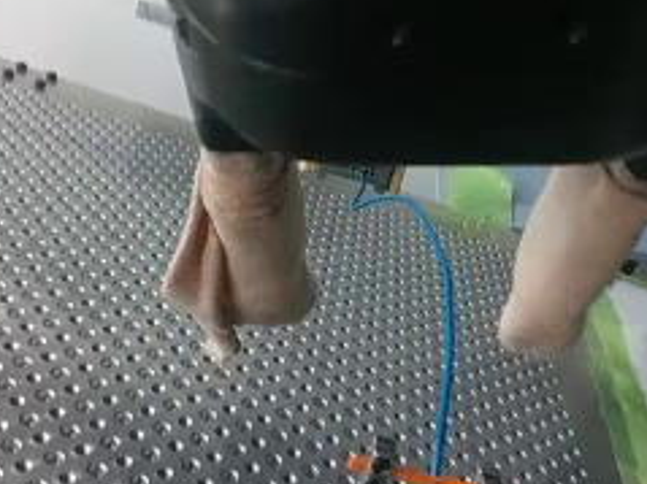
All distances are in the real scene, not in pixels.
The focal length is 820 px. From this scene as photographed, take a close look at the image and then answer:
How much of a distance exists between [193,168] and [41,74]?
0.674ft

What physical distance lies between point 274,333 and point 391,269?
16.9 centimetres

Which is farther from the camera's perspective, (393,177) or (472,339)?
(393,177)

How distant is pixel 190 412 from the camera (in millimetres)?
444

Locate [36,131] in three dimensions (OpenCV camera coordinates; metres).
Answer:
(-0.239, -0.093, 0.704)

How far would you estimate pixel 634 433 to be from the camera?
0.564 metres

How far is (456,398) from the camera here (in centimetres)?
53.7

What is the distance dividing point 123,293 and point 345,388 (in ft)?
0.499

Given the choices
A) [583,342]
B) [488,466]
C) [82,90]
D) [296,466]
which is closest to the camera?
[296,466]

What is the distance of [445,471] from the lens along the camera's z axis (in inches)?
18.29

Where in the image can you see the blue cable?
[450,336]

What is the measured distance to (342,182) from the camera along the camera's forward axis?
0.816 metres

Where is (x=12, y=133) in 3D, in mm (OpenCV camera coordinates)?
(-251, -87, 682)

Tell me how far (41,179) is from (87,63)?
27.38 inches

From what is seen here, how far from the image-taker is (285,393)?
1.604 feet

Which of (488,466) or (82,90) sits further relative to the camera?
(82,90)

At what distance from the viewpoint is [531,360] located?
610 millimetres

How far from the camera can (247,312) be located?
0.485ft
